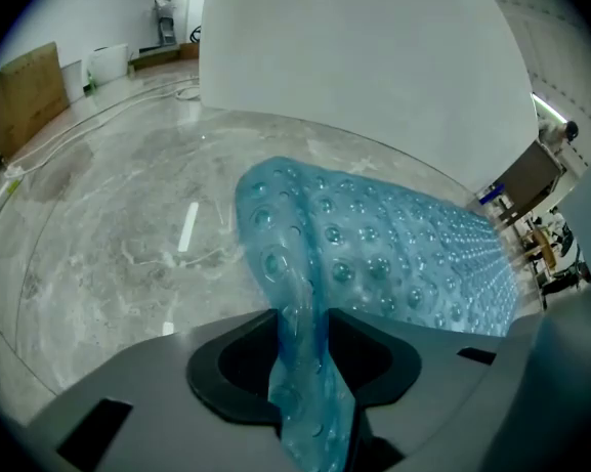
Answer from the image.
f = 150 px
Of pixel (426, 258) and pixel (300, 244), the more remote from the camera is pixel (426, 258).
Between pixel (300, 287) and pixel (354, 216), the object deeper in the scene is pixel (354, 216).
The estimated distance from pixel (300, 244) to the mat at (408, 260) is 6 inches.
The camera depth at the mat at (408, 260) is 7 inches.
Pixel (289, 97) has a depth from the camera of 11 inches.
Pixel (436, 303) appears at a camera distance of 6 inches.
In this image, the depth of pixel (362, 248) is roughly 6 inches.
